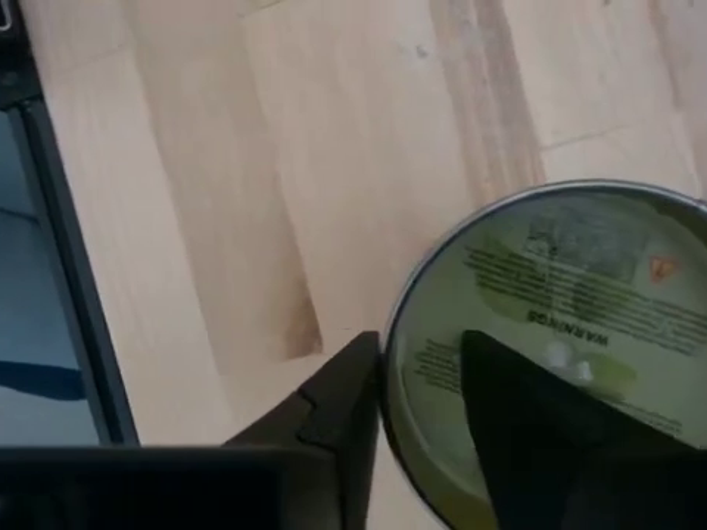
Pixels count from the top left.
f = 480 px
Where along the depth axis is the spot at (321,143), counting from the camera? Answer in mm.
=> 179 millimeters
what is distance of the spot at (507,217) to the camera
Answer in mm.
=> 101 millimeters
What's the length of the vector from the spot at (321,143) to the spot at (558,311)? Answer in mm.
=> 110 millimeters
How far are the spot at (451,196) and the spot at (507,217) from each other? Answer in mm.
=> 68 millimeters
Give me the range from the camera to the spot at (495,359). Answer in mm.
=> 87 millimeters
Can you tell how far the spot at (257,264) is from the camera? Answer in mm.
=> 189 millimeters
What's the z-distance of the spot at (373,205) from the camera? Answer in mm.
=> 176 millimeters
